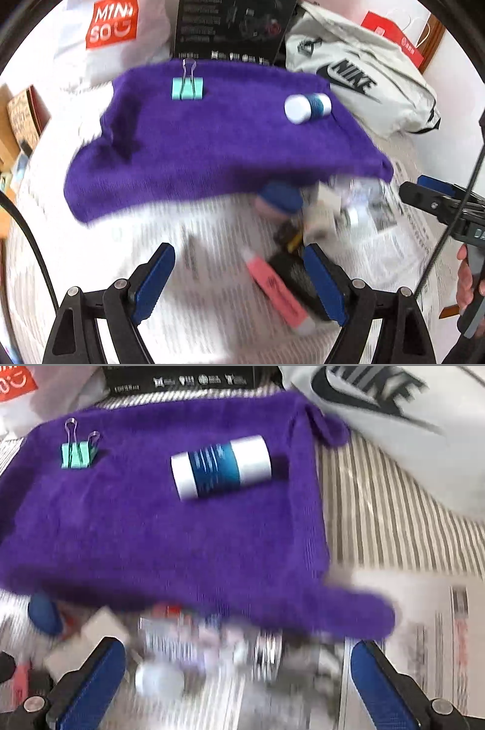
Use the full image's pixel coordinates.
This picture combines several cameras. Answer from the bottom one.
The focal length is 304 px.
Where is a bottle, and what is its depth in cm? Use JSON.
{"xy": [221, 466], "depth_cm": 22.2}
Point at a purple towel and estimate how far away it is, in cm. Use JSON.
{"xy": [143, 519], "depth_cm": 24.1}
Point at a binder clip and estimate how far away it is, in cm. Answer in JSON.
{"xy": [78, 455], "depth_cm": 28.0}
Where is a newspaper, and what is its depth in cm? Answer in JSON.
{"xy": [331, 717], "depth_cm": 15.7}
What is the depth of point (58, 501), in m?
0.267
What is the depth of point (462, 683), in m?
0.149
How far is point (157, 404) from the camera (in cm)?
28.3
